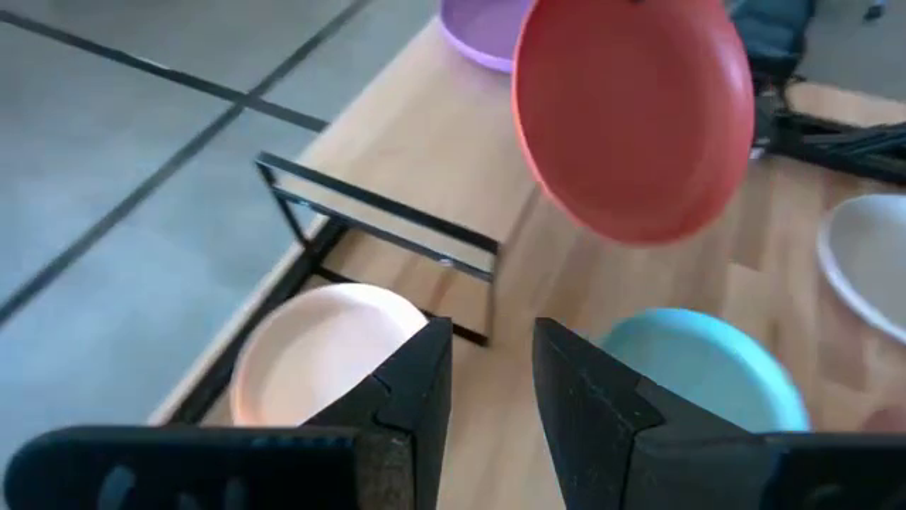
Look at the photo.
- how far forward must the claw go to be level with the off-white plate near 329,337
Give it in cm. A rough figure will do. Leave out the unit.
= 31
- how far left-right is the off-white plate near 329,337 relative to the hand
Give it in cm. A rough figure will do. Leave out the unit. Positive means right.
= -14
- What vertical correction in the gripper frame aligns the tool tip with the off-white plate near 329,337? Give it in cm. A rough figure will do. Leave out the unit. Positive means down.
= 18
